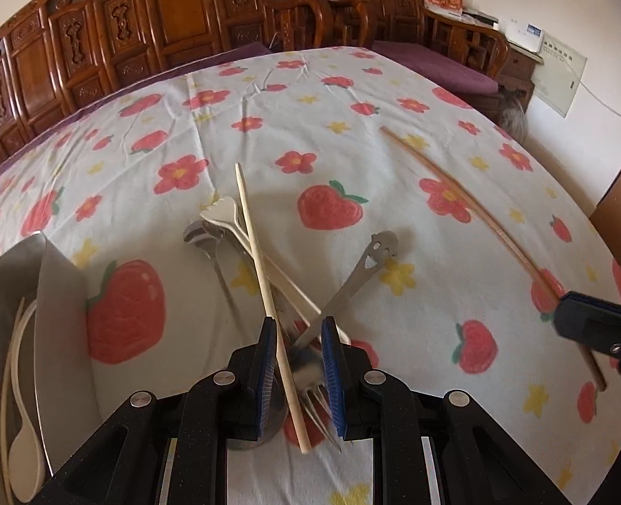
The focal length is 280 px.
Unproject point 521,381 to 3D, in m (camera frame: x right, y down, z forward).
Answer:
(0.139, 0.082, 0.125)

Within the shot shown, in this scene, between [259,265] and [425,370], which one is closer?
[425,370]

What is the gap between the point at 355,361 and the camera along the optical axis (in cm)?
9.0

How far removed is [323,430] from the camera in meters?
0.119

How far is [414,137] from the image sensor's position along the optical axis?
267 millimetres

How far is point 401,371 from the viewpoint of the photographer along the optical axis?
137 millimetres

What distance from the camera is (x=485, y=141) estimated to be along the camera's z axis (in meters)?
0.279

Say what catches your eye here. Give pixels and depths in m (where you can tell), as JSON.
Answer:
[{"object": "desk", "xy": [413, 346], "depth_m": 0.145}, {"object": "metal tray", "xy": [60, 324]}, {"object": "white spoon", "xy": [24, 459]}, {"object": "pale chopstick", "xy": [271, 306], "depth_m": 0.153}]

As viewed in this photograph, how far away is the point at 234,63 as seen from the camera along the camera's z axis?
435 millimetres

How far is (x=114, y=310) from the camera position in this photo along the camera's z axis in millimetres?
153

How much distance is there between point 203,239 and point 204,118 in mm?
195

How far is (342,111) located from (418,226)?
0.598 feet

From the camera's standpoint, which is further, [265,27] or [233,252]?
[265,27]

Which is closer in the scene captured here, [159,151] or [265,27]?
[159,151]

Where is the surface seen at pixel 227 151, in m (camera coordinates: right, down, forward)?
(-0.080, -0.099, 0.248)

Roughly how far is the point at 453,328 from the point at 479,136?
0.271 m

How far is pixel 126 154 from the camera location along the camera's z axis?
26.0 cm

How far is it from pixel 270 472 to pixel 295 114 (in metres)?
0.326
